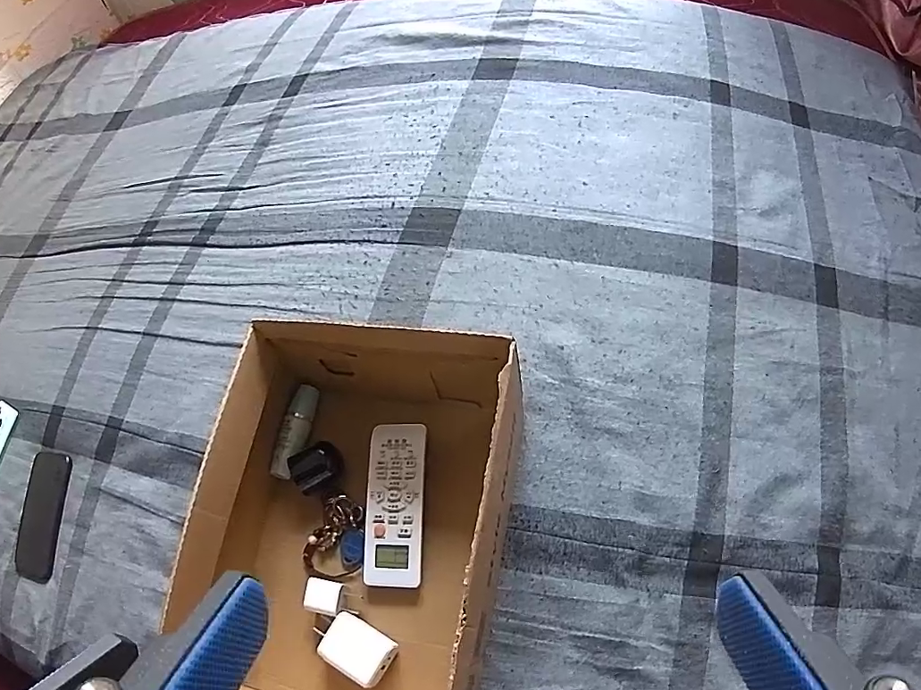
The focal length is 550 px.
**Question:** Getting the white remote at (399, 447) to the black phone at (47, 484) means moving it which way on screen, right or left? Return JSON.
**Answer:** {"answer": "left"}

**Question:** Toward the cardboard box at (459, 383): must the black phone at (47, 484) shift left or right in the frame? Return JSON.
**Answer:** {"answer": "right"}

